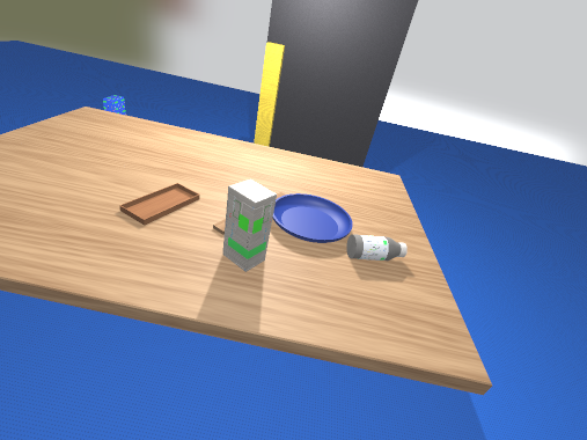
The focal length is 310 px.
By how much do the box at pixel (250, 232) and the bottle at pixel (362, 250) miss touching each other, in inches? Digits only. 6.8
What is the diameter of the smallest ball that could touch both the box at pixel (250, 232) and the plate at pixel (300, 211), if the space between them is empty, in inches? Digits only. 3.2
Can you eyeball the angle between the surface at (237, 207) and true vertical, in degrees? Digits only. 0
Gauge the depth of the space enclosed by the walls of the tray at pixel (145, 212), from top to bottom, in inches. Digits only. 0.4
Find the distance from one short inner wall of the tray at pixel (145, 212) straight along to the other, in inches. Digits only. 5.6
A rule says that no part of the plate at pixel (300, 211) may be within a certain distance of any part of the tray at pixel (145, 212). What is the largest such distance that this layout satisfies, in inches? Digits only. 6.4
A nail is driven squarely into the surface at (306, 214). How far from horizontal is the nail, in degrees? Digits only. 90
